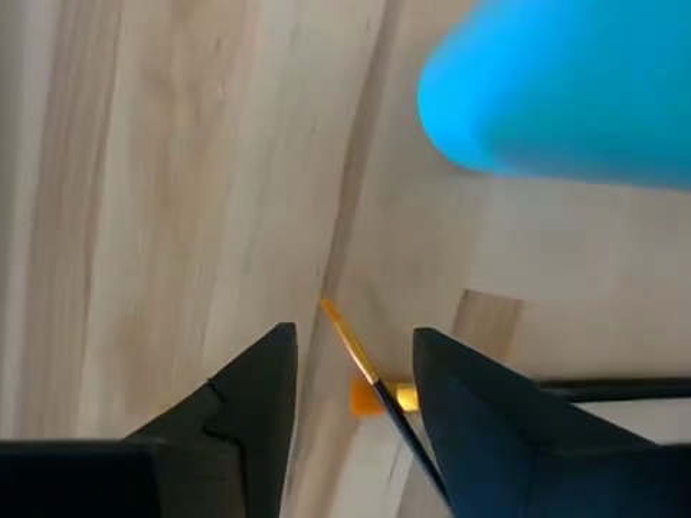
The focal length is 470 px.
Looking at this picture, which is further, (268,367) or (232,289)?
(232,289)

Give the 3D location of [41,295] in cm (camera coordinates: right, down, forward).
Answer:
(-11.1, 1.3, 16.2)

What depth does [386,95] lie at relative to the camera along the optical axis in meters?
0.153

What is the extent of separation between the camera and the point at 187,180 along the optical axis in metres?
0.156

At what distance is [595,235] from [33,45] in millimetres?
199

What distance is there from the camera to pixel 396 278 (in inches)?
6.56

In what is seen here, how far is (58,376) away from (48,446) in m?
0.163

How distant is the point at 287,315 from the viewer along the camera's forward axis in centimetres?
16.8

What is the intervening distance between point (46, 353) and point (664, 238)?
8.92 inches

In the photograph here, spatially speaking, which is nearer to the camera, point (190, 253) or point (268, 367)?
point (268, 367)

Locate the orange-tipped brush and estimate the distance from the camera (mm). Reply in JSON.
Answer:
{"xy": [370, 392], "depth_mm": 174}

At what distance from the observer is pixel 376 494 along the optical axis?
0.185 meters

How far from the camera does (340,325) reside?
168 mm

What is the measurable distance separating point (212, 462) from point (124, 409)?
149 millimetres

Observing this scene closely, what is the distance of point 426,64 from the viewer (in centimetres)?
14.9

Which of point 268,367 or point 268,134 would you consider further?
point 268,134

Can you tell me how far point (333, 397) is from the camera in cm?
17.5

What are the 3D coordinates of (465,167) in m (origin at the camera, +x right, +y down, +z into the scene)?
(0.039, -0.030, 0.158)
